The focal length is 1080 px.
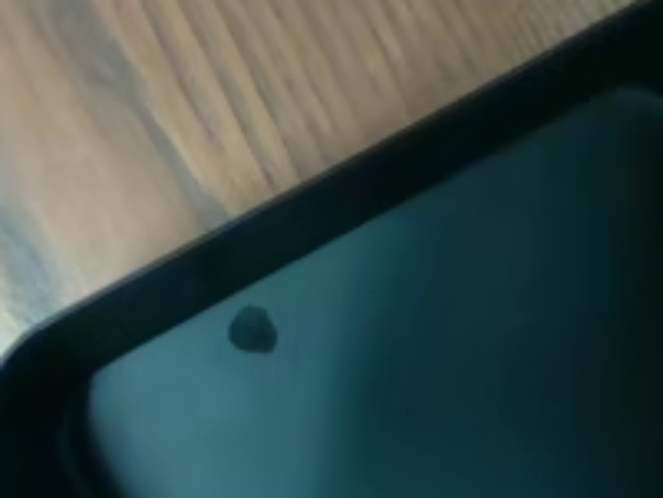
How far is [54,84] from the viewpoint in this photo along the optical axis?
25.4 cm

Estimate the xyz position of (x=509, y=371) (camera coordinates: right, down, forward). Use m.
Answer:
(0.042, 0.029, 0.253)

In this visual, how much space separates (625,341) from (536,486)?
0.133 ft

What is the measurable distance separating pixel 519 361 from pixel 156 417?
8.6 cm

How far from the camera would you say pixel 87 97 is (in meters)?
0.25

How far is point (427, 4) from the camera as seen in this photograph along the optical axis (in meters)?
0.26

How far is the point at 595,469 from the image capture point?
0.25 metres

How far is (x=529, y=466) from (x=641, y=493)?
1.08 inches

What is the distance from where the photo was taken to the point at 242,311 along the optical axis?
249mm

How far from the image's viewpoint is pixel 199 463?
0.24 meters

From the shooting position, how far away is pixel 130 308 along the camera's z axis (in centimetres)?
22.2

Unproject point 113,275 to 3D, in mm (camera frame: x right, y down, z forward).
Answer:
(-51, 6, 249)

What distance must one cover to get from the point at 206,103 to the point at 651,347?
0.12m

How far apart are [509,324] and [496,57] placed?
0.07 m

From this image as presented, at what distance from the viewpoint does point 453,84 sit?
26.2 cm

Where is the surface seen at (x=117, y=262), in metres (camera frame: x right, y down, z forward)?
(-0.050, 0.003, 0.250)

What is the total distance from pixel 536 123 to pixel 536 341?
52 mm

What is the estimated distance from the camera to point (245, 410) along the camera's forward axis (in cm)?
24.6
